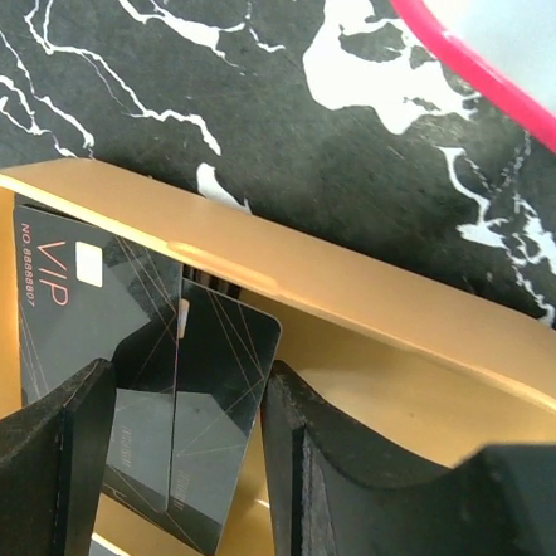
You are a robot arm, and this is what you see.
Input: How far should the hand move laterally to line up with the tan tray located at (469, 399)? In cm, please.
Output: 7.1 cm right.
